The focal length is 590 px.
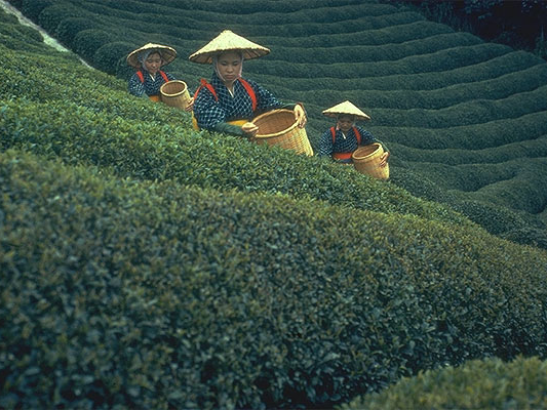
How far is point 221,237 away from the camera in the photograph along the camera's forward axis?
14.5 ft

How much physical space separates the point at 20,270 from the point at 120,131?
3.20m

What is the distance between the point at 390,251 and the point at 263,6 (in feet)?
91.5

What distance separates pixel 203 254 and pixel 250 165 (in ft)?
8.44

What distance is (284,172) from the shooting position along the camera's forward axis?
6.91 meters

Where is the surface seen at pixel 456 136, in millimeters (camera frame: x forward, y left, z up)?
(21244, -6585, 2460)

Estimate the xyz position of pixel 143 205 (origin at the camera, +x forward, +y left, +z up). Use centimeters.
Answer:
(436, 96, 0)

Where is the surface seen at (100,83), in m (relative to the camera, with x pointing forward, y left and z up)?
(12.51, 3.68, 2.58)

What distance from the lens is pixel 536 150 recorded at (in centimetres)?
2215

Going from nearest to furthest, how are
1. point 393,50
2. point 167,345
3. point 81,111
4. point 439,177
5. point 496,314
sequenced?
1. point 167,345
2. point 496,314
3. point 81,111
4. point 439,177
5. point 393,50

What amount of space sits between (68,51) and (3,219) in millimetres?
18389

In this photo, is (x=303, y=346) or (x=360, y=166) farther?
(x=360, y=166)

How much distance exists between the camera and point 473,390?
3.64 meters

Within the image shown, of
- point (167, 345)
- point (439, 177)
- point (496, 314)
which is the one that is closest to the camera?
point (167, 345)

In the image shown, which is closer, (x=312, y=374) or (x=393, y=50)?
(x=312, y=374)

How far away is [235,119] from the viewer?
7.49m

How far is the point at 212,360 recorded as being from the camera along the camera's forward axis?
3.84 metres

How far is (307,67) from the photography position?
24436 millimetres

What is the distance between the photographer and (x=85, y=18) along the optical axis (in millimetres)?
22037

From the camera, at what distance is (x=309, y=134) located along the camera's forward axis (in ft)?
48.0

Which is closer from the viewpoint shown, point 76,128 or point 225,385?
point 225,385

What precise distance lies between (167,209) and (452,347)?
275 centimetres

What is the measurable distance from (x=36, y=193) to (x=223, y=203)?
4.80ft
